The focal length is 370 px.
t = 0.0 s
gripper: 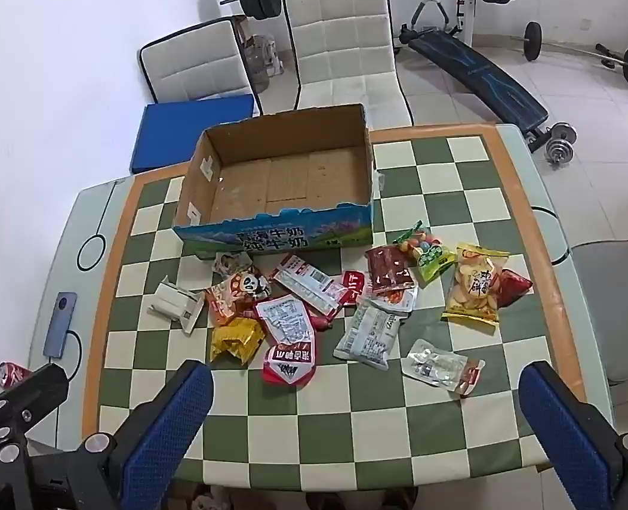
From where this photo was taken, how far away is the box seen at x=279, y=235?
approximately 57.9 cm
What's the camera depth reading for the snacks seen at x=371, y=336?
approximately 50.7 cm
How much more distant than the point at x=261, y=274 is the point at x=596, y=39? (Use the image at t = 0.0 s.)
approximately 112.0 cm
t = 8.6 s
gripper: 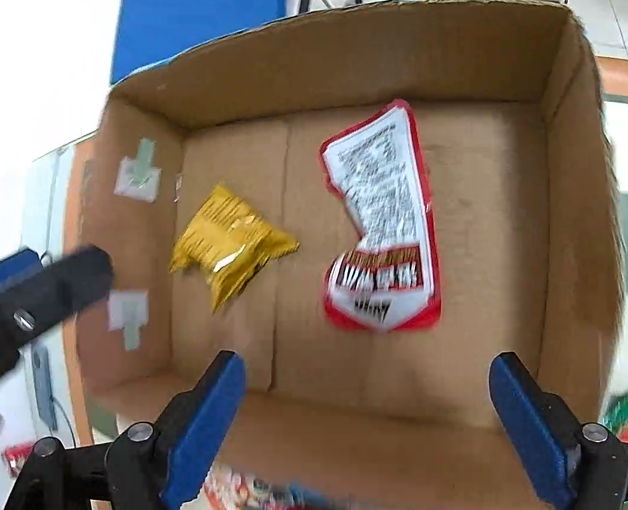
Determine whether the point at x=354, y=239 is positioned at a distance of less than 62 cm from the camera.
yes
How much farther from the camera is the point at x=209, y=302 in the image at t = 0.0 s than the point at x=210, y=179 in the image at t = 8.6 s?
24.6 cm
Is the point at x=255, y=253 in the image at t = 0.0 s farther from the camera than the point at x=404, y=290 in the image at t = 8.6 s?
yes
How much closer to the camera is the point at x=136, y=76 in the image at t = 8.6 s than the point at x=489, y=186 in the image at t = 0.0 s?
37.7 cm
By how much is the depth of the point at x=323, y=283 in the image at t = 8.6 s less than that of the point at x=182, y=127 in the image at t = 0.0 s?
89.3 cm
